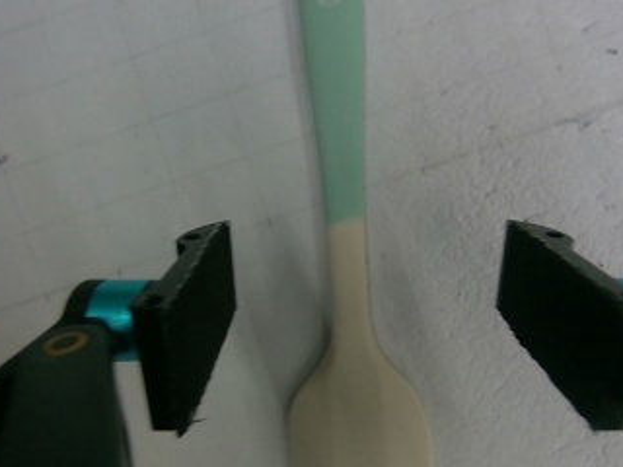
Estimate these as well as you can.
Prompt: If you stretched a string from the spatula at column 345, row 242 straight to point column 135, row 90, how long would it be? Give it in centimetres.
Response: Approximately 8cm

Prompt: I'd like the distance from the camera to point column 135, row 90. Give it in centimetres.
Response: Approximately 13cm

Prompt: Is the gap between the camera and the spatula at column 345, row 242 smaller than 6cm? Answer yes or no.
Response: No

